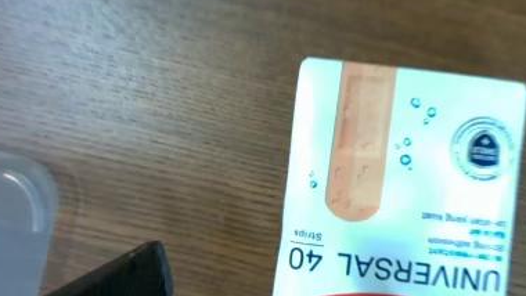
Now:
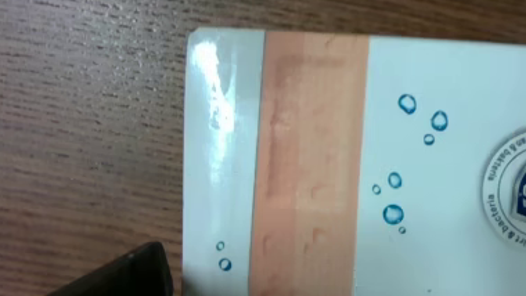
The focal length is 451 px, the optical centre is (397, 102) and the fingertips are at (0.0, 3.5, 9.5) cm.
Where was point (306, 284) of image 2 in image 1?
[357, 195]
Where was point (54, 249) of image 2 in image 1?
[176, 195]
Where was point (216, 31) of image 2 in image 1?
[317, 60]
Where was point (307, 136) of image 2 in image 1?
[362, 117]
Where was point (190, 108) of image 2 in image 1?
[299, 100]
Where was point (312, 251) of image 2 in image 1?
[361, 177]
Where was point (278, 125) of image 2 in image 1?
[348, 110]
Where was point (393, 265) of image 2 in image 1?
[403, 187]
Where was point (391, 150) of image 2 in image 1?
[405, 126]
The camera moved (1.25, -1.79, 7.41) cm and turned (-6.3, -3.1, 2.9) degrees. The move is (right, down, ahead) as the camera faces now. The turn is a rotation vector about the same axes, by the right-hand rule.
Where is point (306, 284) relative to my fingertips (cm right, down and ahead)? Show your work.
Match in image 1: (357, 195)
Lens distortion: small
Without the rotation = (357, 195) rotated by (6.3, 3.1, -2.9) degrees = (385, 145)
Parallax in y = 145 - 284 = -139 px
Pixels from centre = 145 - 102 = 43 px
Depth = (focal length * move down - pixels from centre * move ahead) / parallax = (451 * (-1.79) - 43 * 7.41) / (-139) = (-807.29 - 318.63) / (-139) = -1125.92 / (-139) = 8.1 cm
Right of the camera = (x - centre x) * depth / focal length = (306 - 397) * 8.1 / 451 = -1.6 cm
Down from the camera = (y - centre y) * depth / focal length = (284 - 102) * 8.1 / 451 = 3.3 cm
Offset = (right, down, depth) - fingertips = (-1.6, 3.3, 8.1) - (0.0, 3.5, 9.5) = (-1.6, -0.2, -1.4) cm
Would closing now pinch that exact spot? yes
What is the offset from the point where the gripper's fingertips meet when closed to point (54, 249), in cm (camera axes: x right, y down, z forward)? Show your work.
Match in image 1: (176, 195)
Lens distortion: small
Without the rotation = (176, 195) rotated by (6.3, 3.1, -2.9) degrees = (213, 153)
Parallax in x = 213 - 54 = 159 px
Pixels from centre = 213 - 397 = -184 px
Depth = (focal length * move right - pixels from centre * move ahead) / parallax = (451 * 1.25 - (-184) * 7.41) / 159 = (563.75 - (-1363.44)) / 159 = 1927.19 / 159 = 12.1 cm
Right of the camera = (x - centre x) * depth / focal length = (54 - 397) * 12.1 / 451 = -9.2 cm
Down from the camera = (y - centre y) * depth / focal length = (249 - 102) * 12.1 / 451 = 3.9 cm
Offset = (right, down, depth) - fingertips = (-9.2, 3.9, 12.1) - (0.0, 3.5, 9.5) = (-9.2, 0.4, 2.6) cm
Would closing now pinch that exact spot? no
